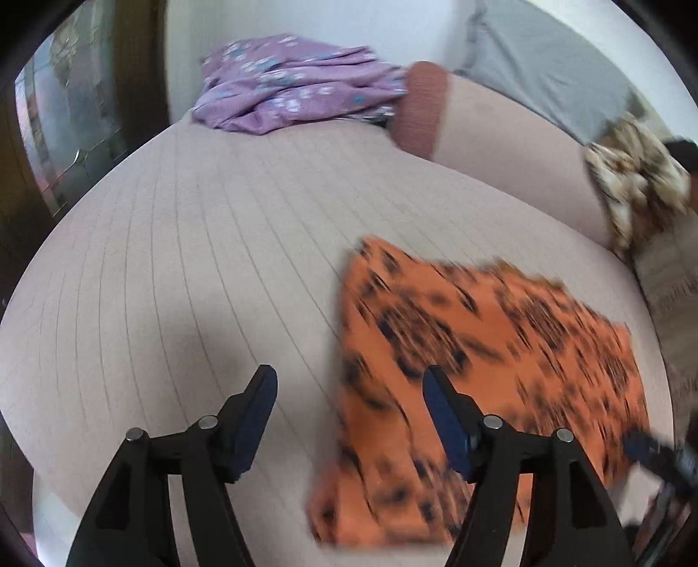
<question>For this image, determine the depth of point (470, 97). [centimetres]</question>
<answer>40.0 cm</answer>
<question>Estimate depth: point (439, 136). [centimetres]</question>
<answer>44.6 cm</answer>
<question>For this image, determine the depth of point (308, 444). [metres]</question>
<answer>0.148 m</answer>
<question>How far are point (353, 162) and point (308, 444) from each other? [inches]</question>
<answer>14.5 in</answer>
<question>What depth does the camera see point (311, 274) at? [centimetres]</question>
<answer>22.9 cm</answer>
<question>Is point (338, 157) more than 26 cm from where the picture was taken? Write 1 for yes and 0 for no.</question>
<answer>1</answer>
